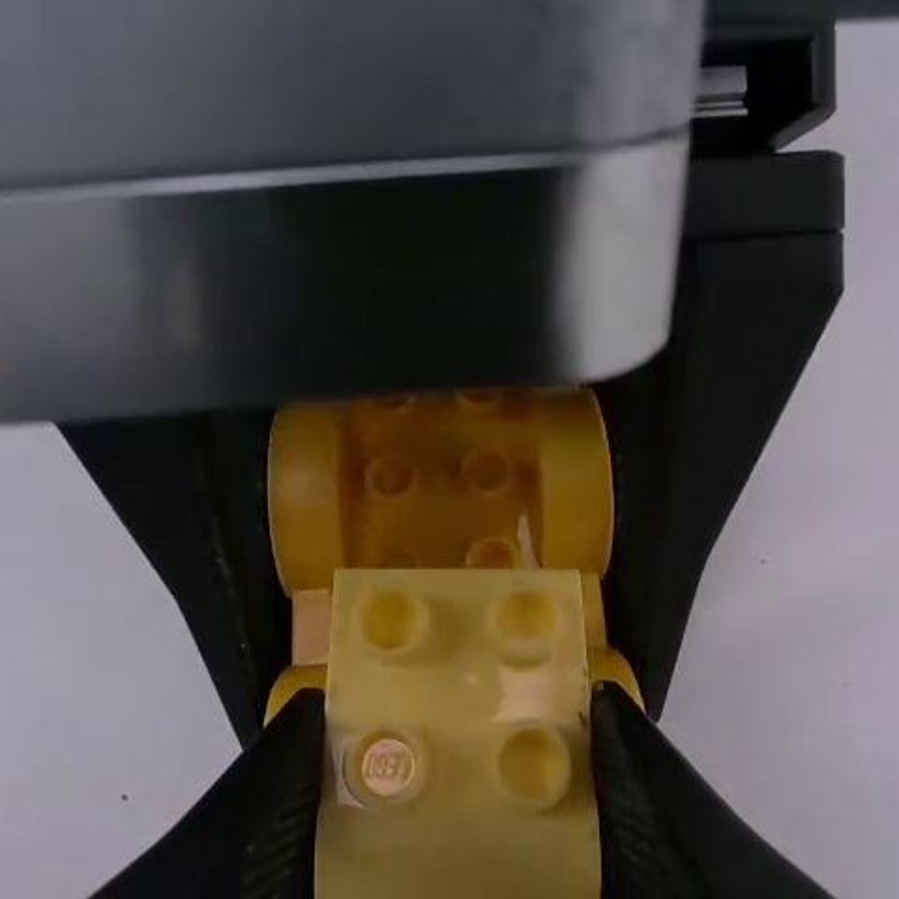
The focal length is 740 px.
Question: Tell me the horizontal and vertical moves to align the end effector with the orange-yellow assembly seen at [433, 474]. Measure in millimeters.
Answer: left by 3 millimetres; up by 24 millimetres

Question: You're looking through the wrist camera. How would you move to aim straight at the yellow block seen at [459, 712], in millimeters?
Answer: right by 0 millimetres; up by 8 millimetres

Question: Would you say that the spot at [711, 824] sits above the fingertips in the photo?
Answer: no

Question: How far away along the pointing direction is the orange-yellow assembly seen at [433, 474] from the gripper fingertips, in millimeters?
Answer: approximately 25 millimetres

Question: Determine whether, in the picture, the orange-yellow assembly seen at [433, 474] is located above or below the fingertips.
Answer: above

